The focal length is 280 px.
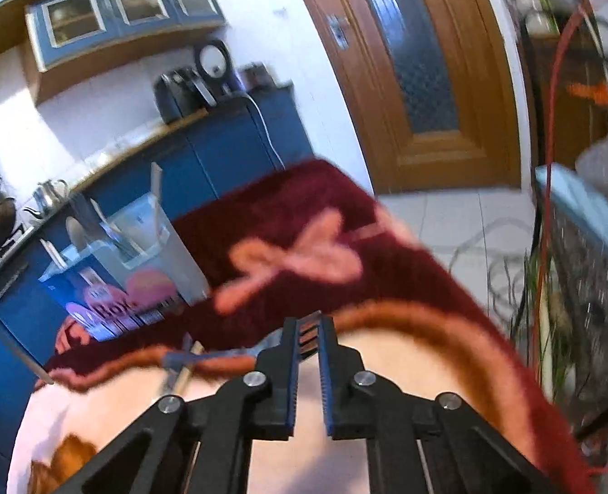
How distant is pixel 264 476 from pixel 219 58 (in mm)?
1768

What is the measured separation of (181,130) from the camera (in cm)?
85.4

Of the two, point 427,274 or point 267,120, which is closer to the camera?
point 427,274

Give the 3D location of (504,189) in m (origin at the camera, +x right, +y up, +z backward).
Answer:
(1.058, 0.315, -1.174)

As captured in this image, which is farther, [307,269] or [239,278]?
[239,278]

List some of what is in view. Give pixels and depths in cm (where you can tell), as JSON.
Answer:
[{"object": "silver metal fork", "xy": [269, 345]}, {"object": "flowered blanket", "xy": [401, 257], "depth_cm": 21.1}]

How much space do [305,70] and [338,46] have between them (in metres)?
0.241

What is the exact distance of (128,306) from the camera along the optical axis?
0.826 feet

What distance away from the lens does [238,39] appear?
126.0 centimetres

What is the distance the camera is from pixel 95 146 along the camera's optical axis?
96.4cm

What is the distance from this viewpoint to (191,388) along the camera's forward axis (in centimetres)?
17.5

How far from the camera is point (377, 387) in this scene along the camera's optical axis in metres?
0.070

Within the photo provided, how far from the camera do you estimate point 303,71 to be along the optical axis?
128.1 centimetres

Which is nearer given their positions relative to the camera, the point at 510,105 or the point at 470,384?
the point at 470,384

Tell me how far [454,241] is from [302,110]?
106.0 cm

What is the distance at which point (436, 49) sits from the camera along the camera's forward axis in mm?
922

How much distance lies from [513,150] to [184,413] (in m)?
1.529

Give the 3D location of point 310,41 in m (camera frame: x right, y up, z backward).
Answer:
(0.030, 1.057, -1.150)
